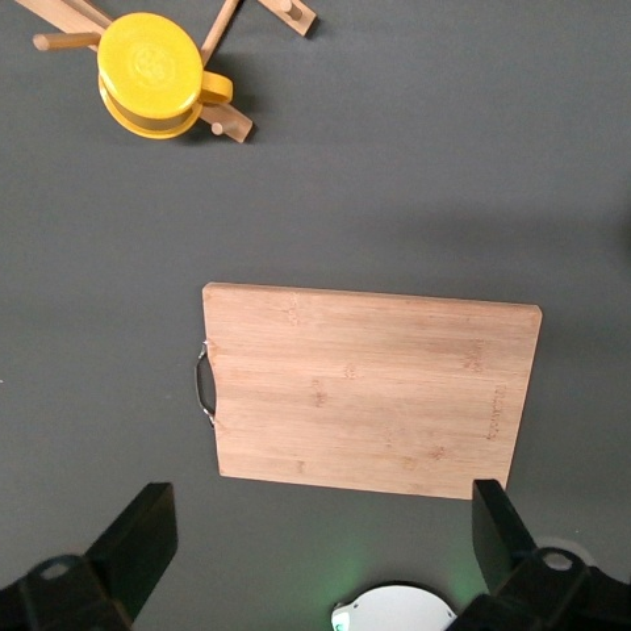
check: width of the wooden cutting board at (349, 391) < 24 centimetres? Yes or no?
No

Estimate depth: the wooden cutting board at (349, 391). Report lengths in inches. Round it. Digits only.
21

